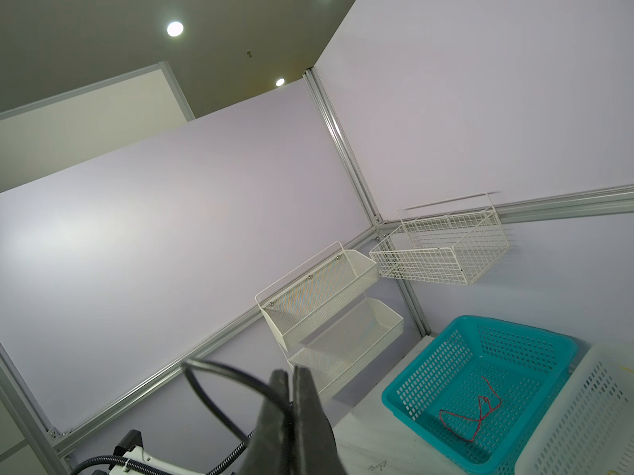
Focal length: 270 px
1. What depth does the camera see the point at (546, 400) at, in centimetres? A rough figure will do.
Close to 54 centimetres.
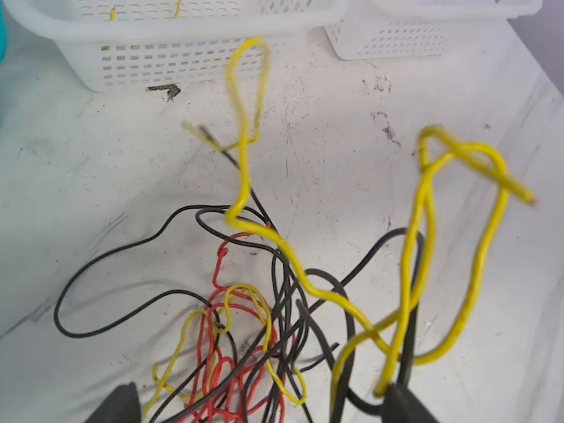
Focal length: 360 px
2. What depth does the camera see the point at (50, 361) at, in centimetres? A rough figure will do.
Close to 24 centimetres.
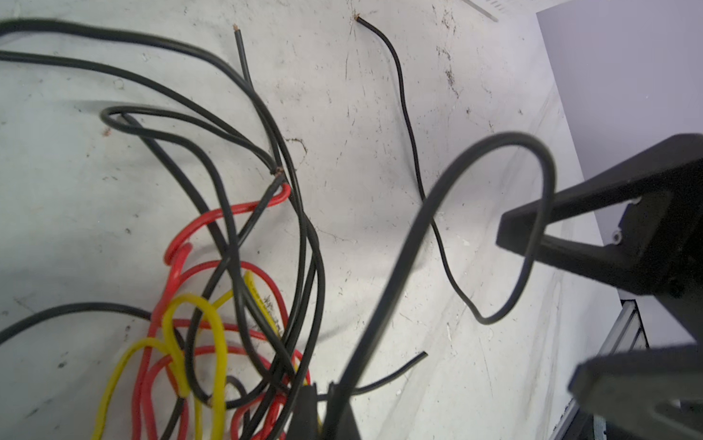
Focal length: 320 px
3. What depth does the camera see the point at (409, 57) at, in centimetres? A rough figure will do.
Close to 28 centimetres.
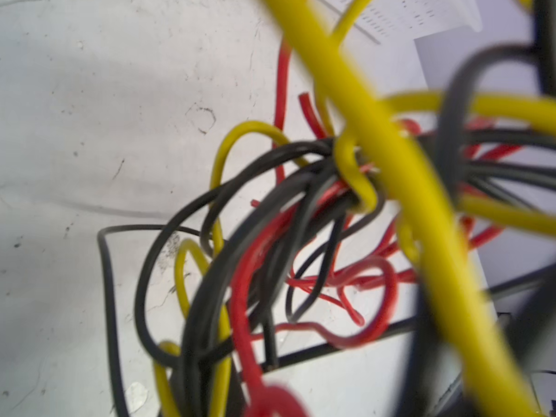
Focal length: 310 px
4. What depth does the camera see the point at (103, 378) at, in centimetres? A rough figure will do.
Close to 13 centimetres.
